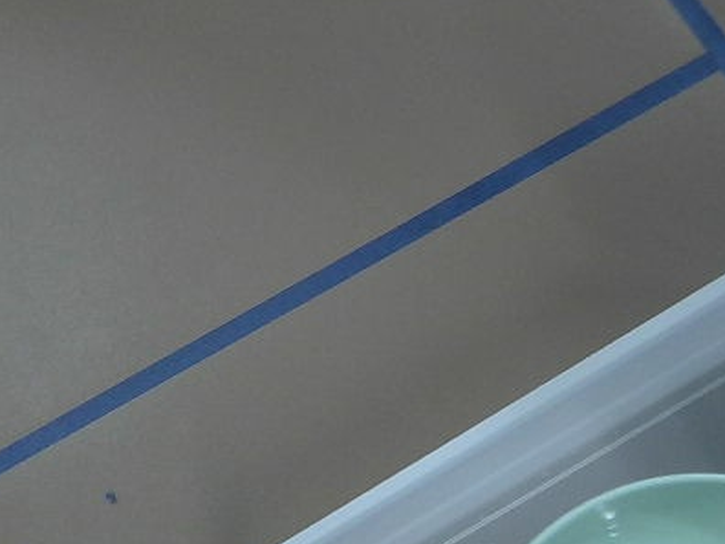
quick q: the surface at (50, 195) farther from cam than the surface at (383, 402)? Return a boolean. true
Is the surface at (641, 409) out past 0.4m from the camera? Return a boolean. false
Work out how far the surface at (270, 438) is from the surface at (50, 195). Measured in 3D, the distance from the surface at (270, 438) to the surface at (50, 195) is 0.164m.
